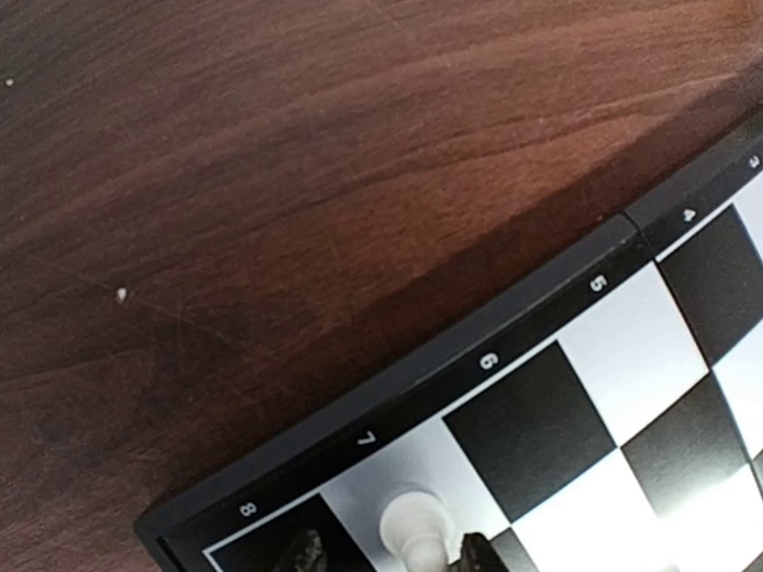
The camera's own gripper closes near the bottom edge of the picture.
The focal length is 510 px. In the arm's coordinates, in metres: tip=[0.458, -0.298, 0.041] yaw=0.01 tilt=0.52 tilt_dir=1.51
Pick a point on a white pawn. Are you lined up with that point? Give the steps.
White pawn: at (410, 531)
Where the gripper would land: (390, 543)
Error right in the picture ≈ 0.004 m
Error up in the picture ≈ 0.002 m
Picture right, in the arm's axes = (cos(yaw), sin(yaw)) = (cos(0.01), sin(0.01)) = (1.000, 0.010)
Picture up, in the arm's axes = (-sin(yaw), cos(yaw)) = (-0.010, 1.000)
Move = error right * picture right + error up * picture up = 0.004 * (1.000, 0.010) + 0.002 * (-0.010, 1.000) = (0.004, 0.002) m
Goal = tip + move = (0.458, -0.298) + (0.004, 0.002) = (0.462, -0.296) m
Length of the move = sqrt(0.004^2 + 0.002^2) = 0.004 m
Lined up (within 0.02 m)? 0.004 < 0.02, so yes
